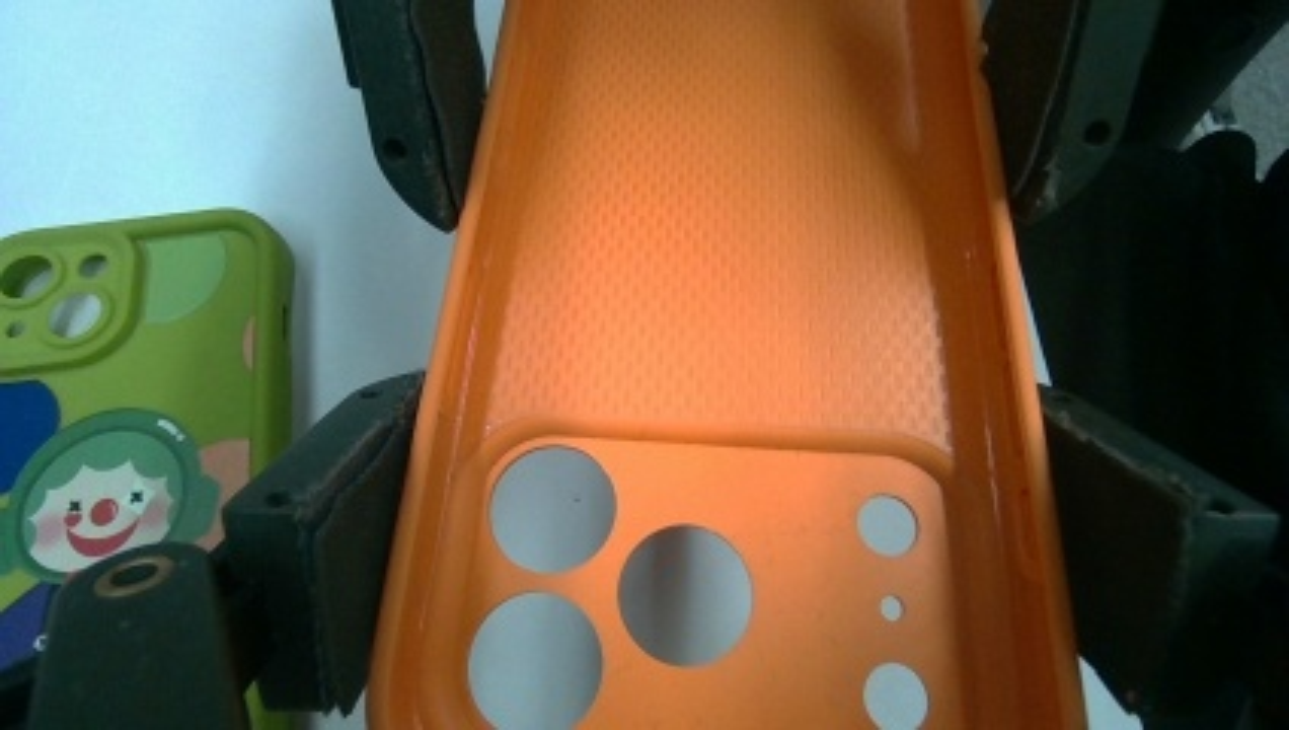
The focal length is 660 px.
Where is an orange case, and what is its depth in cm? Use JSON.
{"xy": [737, 311], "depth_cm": 9.0}
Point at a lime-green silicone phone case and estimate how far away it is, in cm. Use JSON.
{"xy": [144, 302], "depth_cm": 16.7}
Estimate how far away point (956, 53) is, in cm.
9.7
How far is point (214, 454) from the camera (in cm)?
15.4
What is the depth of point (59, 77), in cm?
20.6
